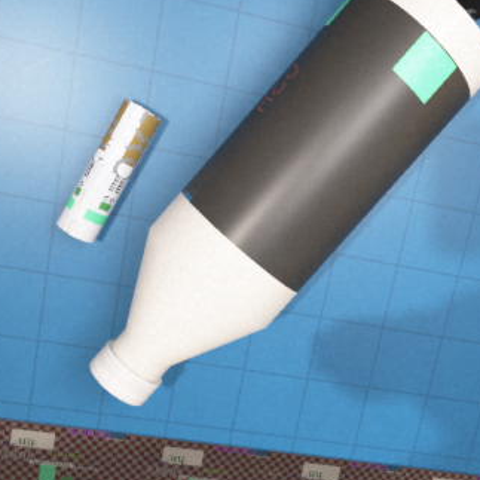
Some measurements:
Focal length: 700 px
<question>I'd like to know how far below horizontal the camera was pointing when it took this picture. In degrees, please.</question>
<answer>80</answer>
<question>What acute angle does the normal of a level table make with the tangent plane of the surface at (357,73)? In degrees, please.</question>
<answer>65</answer>
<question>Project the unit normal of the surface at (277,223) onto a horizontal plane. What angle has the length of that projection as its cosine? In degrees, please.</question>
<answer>89</answer>
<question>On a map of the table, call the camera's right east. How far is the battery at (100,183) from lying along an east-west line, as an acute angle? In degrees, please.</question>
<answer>59</answer>
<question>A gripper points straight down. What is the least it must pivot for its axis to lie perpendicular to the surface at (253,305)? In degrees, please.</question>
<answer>30</answer>
